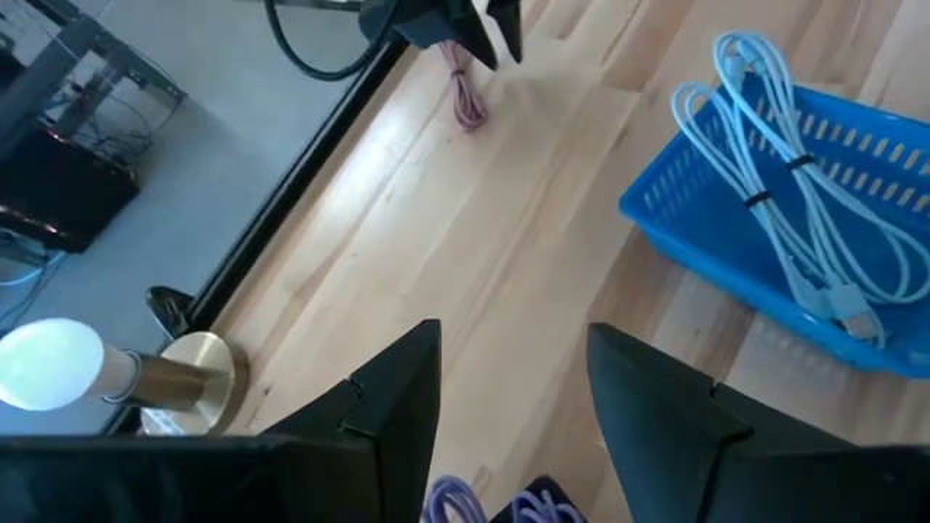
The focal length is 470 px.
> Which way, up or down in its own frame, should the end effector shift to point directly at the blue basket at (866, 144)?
up
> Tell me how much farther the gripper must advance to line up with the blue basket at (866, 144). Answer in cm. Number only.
16.1
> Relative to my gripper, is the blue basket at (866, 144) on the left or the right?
right
